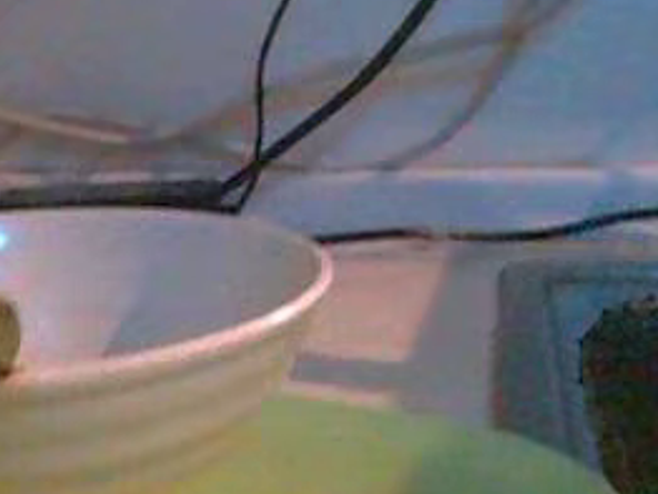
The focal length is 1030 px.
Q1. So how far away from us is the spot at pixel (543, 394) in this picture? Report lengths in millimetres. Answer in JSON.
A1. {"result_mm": 359}

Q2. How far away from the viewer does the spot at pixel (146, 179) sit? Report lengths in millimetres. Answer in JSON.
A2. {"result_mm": 578}

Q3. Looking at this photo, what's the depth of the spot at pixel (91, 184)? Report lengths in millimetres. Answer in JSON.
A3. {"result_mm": 568}

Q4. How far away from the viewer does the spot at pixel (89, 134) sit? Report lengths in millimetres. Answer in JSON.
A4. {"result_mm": 576}

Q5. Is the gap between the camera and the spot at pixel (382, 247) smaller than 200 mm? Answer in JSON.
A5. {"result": false}

